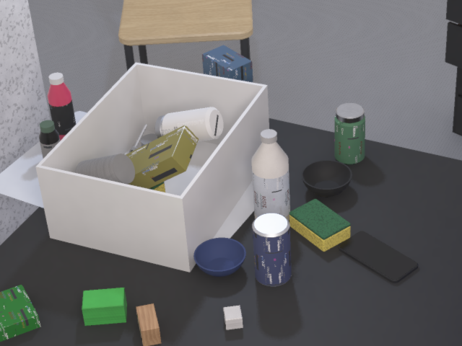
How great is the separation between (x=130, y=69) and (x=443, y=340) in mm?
879

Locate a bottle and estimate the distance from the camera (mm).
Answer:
[271,177], 2007 mm

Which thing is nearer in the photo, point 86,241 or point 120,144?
point 86,241

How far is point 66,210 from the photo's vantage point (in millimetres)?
2025

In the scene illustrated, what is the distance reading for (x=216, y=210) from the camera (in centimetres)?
204.6

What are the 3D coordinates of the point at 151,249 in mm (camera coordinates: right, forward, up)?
(-146, 1989, -140)

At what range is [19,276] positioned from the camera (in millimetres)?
2003

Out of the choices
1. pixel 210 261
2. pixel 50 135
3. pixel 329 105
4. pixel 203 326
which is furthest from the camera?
pixel 329 105

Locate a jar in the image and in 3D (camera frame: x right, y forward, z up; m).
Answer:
(349,133), at (0.239, 2.177, 0.079)

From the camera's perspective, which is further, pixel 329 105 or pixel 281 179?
pixel 329 105

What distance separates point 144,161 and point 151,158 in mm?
21

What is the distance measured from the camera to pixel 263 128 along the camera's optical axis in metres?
2.21

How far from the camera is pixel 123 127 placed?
2271 mm

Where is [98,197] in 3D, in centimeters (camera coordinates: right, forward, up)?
(-24.2, 196.8, -4.4)

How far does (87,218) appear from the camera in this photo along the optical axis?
201.3 centimetres

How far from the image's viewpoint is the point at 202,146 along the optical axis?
7.570 ft

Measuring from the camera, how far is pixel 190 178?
2.22m

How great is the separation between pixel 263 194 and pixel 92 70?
2.35 m

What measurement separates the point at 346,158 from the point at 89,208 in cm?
55.2
